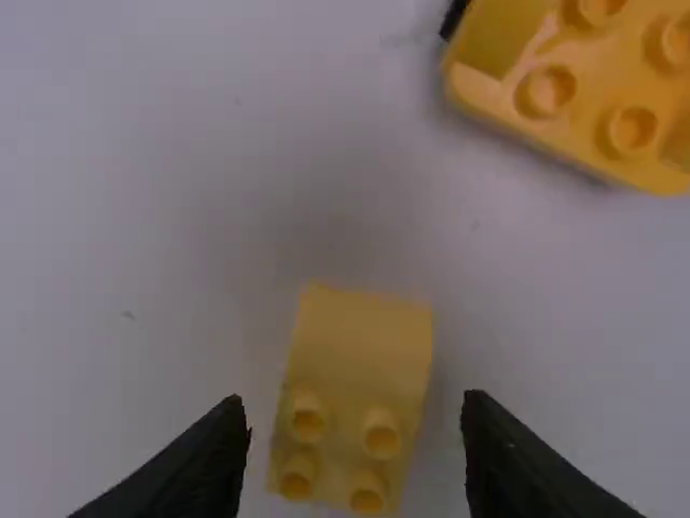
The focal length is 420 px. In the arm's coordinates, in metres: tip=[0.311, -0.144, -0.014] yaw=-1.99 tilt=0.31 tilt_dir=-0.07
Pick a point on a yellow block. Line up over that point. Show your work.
Yellow block: pixel (355, 362)
Where the gripper would land: (356, 416)
Gap right in the picture ≈ 0.000 m
Gap up in the picture ≈ 0.014 m
Picture right, in the arm's axes = (cos(yaw), sin(yaw)) = (cos(-1.99), sin(-1.99)) = (-0.407, -0.913)
Picture up, in the arm's axes = (-sin(yaw), cos(yaw)) = (0.913, -0.407)
Move = gap right * picture right + gap up * picture up = 0.000 * (-0.407, -0.913) + 0.014 * (0.913, -0.407) = (0.013, -0.006) m
Goal = tip + move = (0.311, -0.144) + (0.013, -0.006) = (0.324, -0.150) m
Distance to move = sqrt(0.013^2 + (-0.006)^2) = 0.014 m
Lined up before moving (within 0.02 m)? 0.014 < 0.02, so yes
